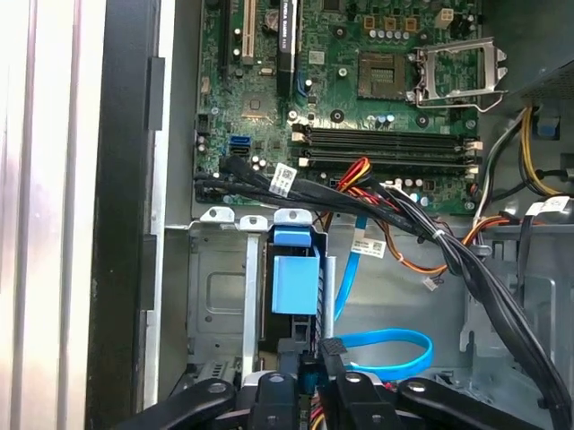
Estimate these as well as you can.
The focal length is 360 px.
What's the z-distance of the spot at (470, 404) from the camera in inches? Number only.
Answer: 3.9
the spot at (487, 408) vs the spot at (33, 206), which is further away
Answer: spot at (33, 206)
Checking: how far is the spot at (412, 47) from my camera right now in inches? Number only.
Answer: 12.2
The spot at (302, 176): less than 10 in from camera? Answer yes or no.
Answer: No
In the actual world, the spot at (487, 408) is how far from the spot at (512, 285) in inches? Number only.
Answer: 6.9
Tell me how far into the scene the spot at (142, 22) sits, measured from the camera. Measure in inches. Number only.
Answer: 5.7
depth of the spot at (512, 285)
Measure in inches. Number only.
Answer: 9.5
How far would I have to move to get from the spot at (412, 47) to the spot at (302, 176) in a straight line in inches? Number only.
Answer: 5.9
